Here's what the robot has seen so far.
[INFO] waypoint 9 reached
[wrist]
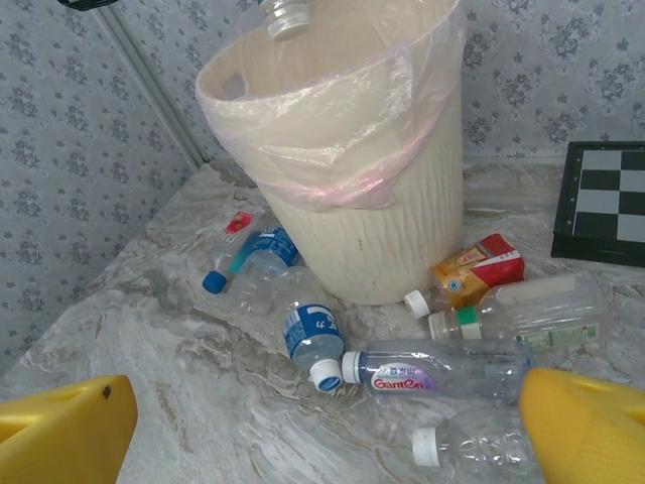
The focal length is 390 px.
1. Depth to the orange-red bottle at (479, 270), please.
423 mm
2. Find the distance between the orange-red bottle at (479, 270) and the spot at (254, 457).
311 mm
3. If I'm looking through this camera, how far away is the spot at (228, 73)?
445 mm
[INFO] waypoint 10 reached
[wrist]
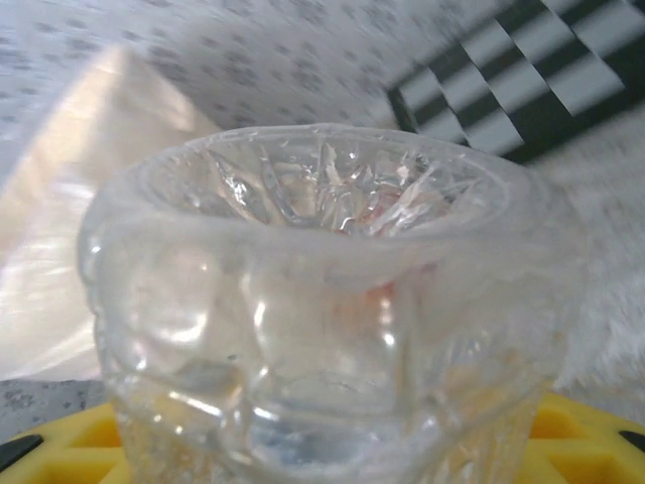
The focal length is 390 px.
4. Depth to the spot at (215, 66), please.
487 mm
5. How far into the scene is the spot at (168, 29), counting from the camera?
447 mm
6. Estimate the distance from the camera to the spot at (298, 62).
498 mm
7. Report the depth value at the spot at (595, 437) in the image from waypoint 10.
60 mm
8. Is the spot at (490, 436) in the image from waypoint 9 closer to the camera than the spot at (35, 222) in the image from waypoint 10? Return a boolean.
false
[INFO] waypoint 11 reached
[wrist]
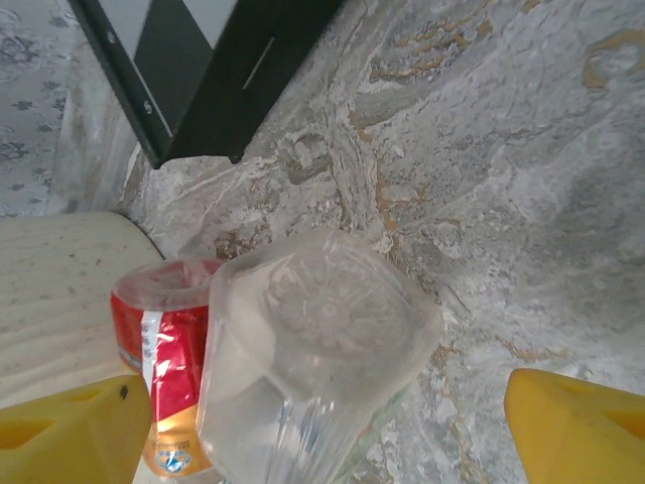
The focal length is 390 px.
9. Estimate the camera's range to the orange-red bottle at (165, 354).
163 mm
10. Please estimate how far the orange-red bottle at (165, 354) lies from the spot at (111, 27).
140 mm
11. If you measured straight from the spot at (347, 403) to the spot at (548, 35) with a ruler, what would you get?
108 mm
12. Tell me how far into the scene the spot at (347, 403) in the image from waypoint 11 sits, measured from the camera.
102 mm
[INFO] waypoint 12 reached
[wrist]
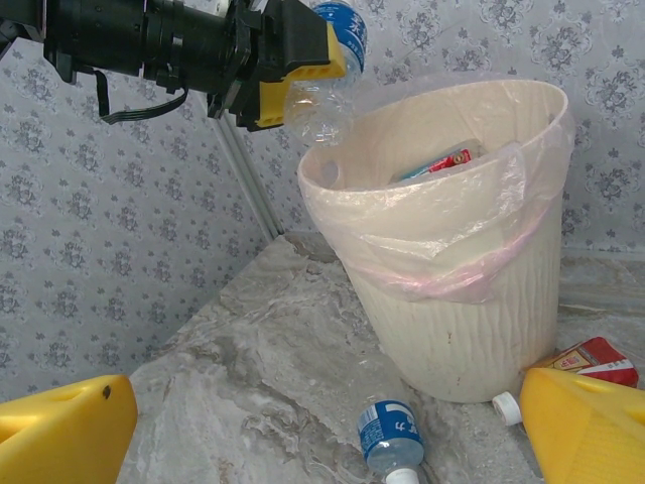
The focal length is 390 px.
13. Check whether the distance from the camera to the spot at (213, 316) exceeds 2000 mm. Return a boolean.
false
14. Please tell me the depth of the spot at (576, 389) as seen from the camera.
77 mm
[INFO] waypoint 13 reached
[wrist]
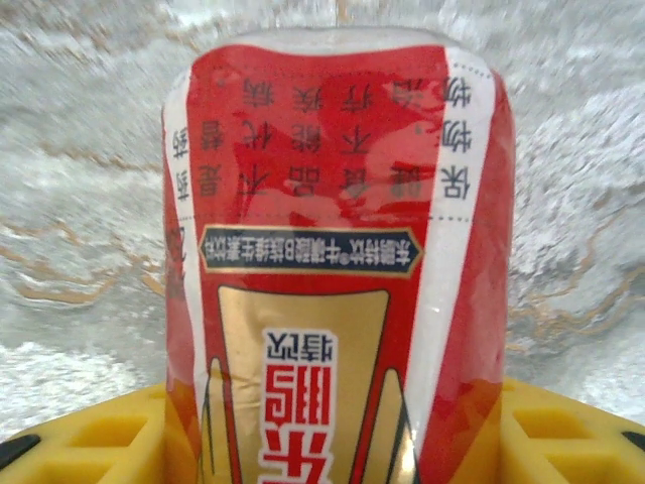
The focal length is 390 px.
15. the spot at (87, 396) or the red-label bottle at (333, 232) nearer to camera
the red-label bottle at (333, 232)
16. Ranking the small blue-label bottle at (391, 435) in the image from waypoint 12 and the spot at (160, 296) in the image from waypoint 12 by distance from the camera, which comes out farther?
the spot at (160, 296) in the image from waypoint 12
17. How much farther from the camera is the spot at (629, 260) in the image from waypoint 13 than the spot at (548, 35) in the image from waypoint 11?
36 mm
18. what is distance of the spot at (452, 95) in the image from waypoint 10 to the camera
413 mm
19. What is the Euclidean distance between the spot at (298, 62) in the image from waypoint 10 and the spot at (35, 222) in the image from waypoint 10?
386 mm
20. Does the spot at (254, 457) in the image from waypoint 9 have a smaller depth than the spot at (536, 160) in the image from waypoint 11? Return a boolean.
false
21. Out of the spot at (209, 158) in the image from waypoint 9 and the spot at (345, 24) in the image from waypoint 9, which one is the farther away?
the spot at (209, 158) in the image from waypoint 9
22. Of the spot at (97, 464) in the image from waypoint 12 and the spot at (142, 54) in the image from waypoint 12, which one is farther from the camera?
the spot at (142, 54) in the image from waypoint 12
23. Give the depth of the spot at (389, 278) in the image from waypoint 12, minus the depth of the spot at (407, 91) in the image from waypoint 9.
71 mm
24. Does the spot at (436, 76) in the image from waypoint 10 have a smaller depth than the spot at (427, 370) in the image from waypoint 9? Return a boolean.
false
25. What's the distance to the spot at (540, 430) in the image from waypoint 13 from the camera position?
71 mm
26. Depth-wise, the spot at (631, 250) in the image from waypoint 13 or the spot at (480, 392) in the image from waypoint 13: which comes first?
the spot at (480, 392) in the image from waypoint 13
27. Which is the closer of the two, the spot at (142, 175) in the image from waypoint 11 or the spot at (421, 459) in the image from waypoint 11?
the spot at (421, 459) in the image from waypoint 11
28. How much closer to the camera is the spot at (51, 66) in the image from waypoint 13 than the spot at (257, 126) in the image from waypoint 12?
210 mm
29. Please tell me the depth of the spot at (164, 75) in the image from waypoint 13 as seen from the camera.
149 mm
